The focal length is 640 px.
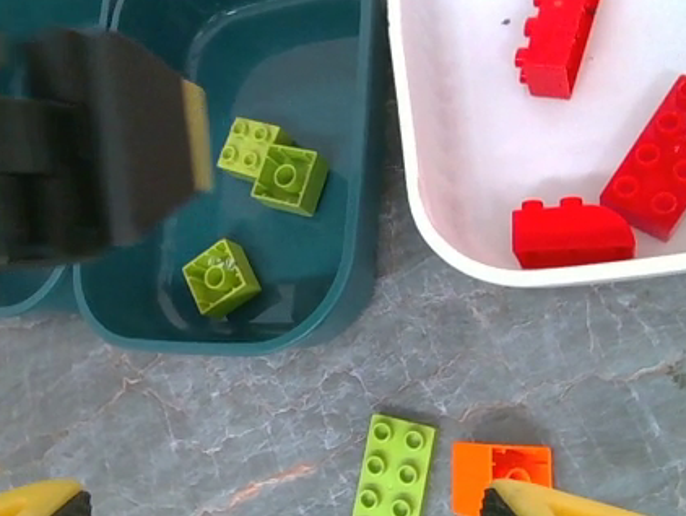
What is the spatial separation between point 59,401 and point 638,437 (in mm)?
334

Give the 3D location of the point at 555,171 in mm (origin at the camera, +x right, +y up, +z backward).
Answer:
(101, 41, -317)

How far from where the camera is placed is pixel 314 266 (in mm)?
351

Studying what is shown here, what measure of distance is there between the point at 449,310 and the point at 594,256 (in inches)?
2.92

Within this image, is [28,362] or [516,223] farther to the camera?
[28,362]

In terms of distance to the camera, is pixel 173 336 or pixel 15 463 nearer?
pixel 173 336

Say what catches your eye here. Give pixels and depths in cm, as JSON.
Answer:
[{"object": "white tub", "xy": [470, 80], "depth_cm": 34.4}]

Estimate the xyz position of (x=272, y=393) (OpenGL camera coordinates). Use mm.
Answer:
(-39, -74, -346)

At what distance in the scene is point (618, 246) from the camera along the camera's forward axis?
26.8 centimetres

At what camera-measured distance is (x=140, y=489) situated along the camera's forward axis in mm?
362

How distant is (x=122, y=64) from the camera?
170mm

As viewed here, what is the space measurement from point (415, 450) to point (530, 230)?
112mm

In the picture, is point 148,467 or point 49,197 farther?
point 148,467

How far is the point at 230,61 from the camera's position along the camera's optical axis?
1.348 feet

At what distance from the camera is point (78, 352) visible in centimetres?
40.3

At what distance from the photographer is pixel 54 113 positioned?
6.19 inches

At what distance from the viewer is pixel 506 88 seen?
1.104 ft

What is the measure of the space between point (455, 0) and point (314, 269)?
0.166 meters
